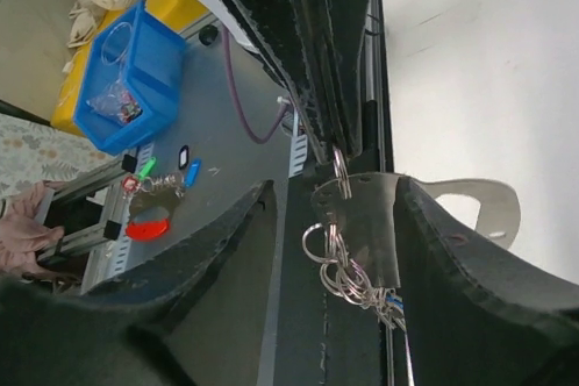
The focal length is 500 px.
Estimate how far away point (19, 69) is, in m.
2.470
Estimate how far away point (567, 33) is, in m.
0.477
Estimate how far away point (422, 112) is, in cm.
54.3
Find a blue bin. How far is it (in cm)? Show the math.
Location: (137, 49)
Endpoints: (116, 154), (149, 15)
Size in the image = √((149 − 116)² + (154 − 15)²) = 143 px
True size ≈ 25.8 cm
Distance = focal length × true size ÷ size in the image = 500 × 25.8 ÷ 143 = 90.2 cm
